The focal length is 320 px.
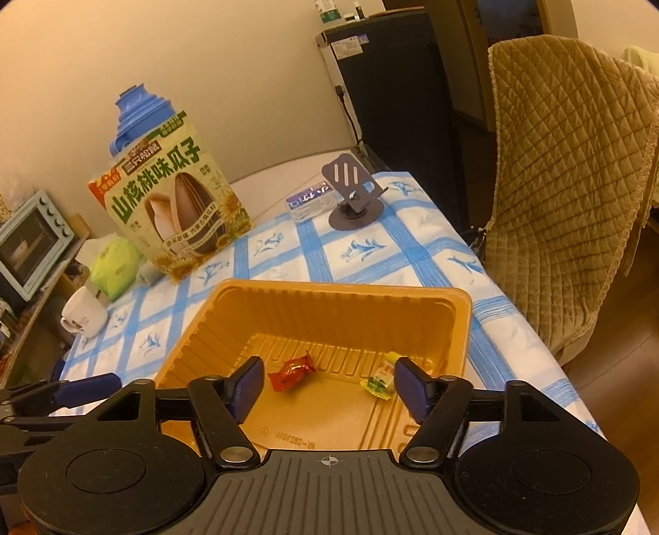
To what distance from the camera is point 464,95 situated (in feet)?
7.526

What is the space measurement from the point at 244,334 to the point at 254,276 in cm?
12.2

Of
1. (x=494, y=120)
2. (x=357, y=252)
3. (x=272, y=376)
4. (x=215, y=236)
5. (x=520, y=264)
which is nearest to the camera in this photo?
(x=272, y=376)

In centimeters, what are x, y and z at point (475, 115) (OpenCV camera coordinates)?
(125.2, -133.5, 231.1)

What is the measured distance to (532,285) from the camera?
0.647 m

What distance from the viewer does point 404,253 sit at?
38.0 cm

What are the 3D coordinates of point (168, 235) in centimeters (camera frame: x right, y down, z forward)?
(-27.2, -5.7, 48.7)

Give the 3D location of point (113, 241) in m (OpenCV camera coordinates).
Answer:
(-0.497, -0.067, 0.609)

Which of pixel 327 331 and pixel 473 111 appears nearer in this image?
pixel 327 331

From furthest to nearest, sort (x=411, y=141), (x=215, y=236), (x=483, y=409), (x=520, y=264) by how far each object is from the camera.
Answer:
(x=411, y=141), (x=520, y=264), (x=215, y=236), (x=483, y=409)

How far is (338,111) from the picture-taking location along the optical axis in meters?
1.089

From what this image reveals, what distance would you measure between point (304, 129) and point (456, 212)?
0.623 meters

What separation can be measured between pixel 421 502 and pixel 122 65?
1339 millimetres

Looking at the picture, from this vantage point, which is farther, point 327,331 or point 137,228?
point 137,228

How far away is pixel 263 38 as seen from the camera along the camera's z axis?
0.864m

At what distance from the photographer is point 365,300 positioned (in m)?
0.270

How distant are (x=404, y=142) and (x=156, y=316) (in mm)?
776

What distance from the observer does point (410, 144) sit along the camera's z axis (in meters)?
0.857

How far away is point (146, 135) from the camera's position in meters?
0.403

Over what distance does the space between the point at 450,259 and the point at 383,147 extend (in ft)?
2.031

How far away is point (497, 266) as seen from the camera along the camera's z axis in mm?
732

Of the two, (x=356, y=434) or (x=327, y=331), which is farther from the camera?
(x=327, y=331)

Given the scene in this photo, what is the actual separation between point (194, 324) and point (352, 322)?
0.172m
